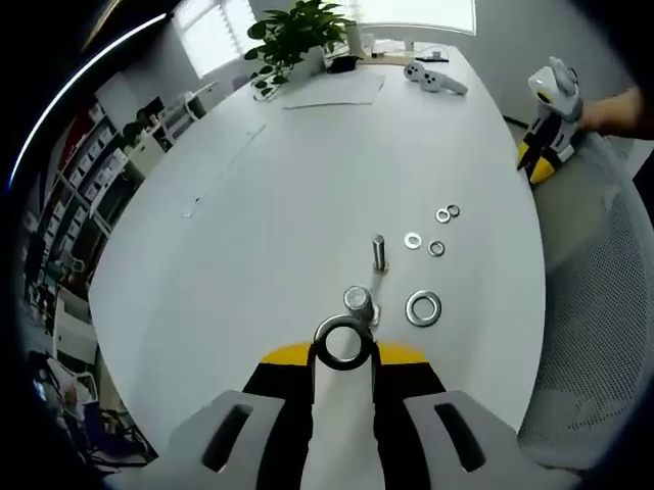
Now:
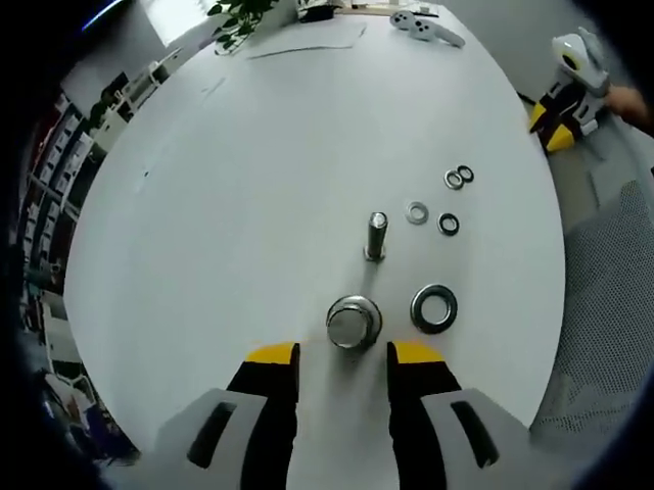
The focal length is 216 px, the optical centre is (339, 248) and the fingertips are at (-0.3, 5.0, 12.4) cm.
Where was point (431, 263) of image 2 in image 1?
[422, 276]
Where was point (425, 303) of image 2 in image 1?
[416, 304]
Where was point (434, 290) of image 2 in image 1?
[424, 295]
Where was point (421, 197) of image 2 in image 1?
[416, 228]
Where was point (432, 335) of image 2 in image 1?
[421, 328]
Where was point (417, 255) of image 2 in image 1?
[411, 270]
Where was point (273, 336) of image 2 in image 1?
[290, 337]
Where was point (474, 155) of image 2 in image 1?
[463, 194]
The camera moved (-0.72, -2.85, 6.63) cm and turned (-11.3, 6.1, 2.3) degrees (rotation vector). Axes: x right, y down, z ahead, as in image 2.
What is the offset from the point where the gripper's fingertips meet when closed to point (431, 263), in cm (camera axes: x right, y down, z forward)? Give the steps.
Match in image 1: (422, 276)
Lens distortion: small
Without the rotation = (422, 276) rotated by (11.3, -6.1, -2.3) degrees = (396, 230)
Shift in x = 396 - 431 = -35 px
Pixels from centre = 396 - 339 = 57 px
Depth = (focal length * move right - pixels from centre * move ahead) / shift = (216 * (-0.72) - 57 * 6.63) / (-35) = (-155.52 - 377.91) / (-35) = -533.43 / (-35) = 15.2 cm
Right of the camera: about 7.0 cm
Down from the camera: about 1.2 cm
From the fingertips = (right, down, depth) - fingertips = (7.0, 1.2, 15.2) - (-0.3, 5.0, 12.4) = (7.3, -3.8, 2.8) cm
Between the fingers? no
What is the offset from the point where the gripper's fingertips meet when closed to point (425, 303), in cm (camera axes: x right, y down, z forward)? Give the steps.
Match in image 1: (416, 304)
Lens distortion: small
Without the rotation = (416, 304) rotated by (11.3, -6.1, -2.3) degrees = (390, 257)
Shift in y = 257 - 303 = -46 px
Pixels from centre = 257 - 248 = 9 px
Depth = (focal length * move down - pixels from centre * move ahead) / shift = (216 * (-2.85) - 9 * 6.63) / (-46) = (-615.6 - 59.67) / (-46) = -675.27 / (-46) = 14.7 cm
Right of the camera: about 6.4 cm
Down from the camera: about 4.1 cm
From the fingertips = (right, down, depth) - fingertips = (6.4, 4.1, 14.7) - (-0.3, 5.0, 12.4) = (6.7, -0.9, 2.3) cm
Between the fingers? no
